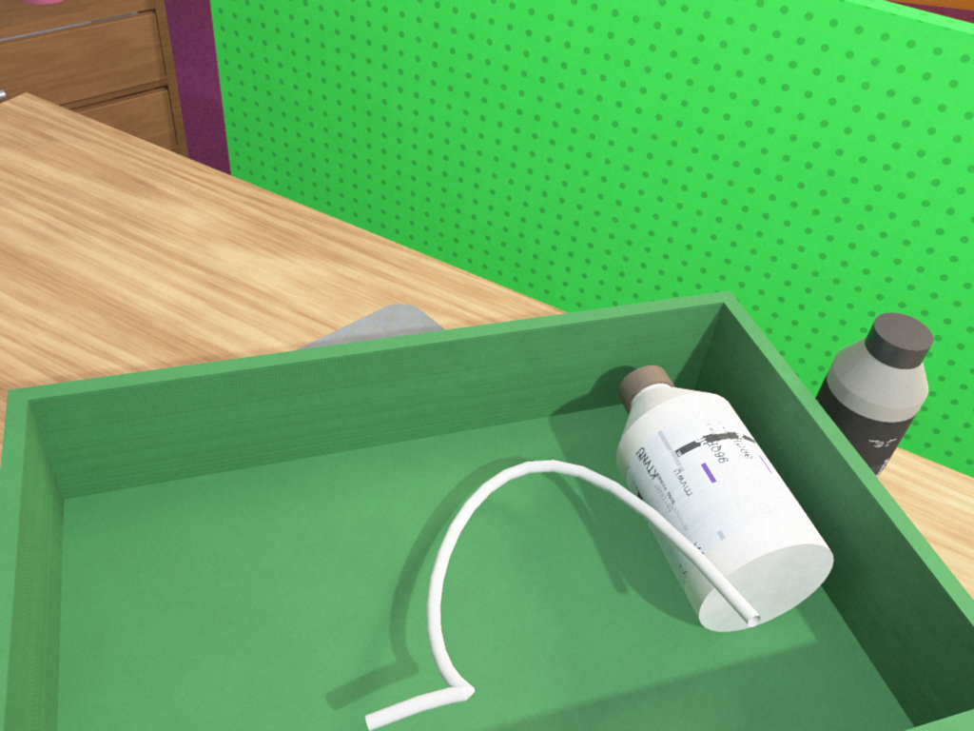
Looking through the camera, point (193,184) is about 27.0 inches away.
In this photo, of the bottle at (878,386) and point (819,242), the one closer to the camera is the bottle at (878,386).
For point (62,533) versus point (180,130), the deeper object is point (180,130).
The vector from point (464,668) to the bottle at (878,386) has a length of 10.0 inches.
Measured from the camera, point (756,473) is 16.7 inches away.
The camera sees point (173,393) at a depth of 17.1 inches.
